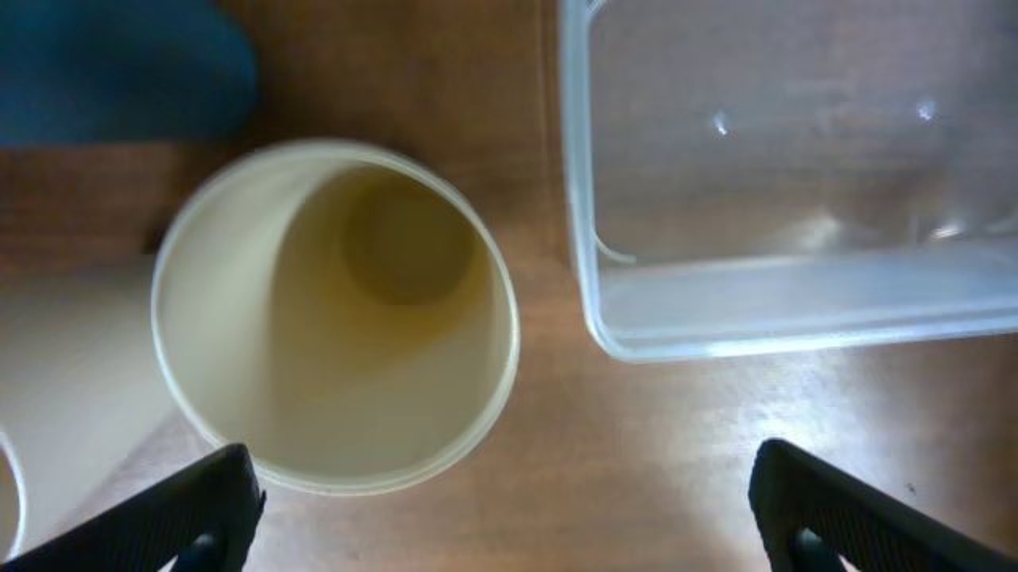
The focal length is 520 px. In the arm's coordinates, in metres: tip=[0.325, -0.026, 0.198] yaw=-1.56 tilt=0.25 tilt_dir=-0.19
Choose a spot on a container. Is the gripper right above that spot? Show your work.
Container: pixel (789, 127)
Going straight down, the gripper lands at: (498, 382)
Gap right in the picture ≈ 0.168 m
Gap up in the picture ≈ 0.081 m
Picture right, in the arm's axes = (cos(yaw), sin(yaw)) = (cos(-1.56), sin(-1.56)) = (0.011, -1.000)
Picture up, in the arm's axes = (-sin(yaw), cos(yaw)) = (1.000, 0.011)
Move = gap right × picture right + gap up × picture up = 0.168 × (0.011, -1.000) + 0.081 × (1.000, 0.011) = (0.083, -0.167) m
Goal = tip + move = (0.325, -0.026) + (0.083, -0.167) = (0.408, -0.193) m
Length of the move = √(0.083² + (-0.167)²) = 0.186 m
Lined up (within 0.02 m)? 0.186 ≥ 0.02, so no
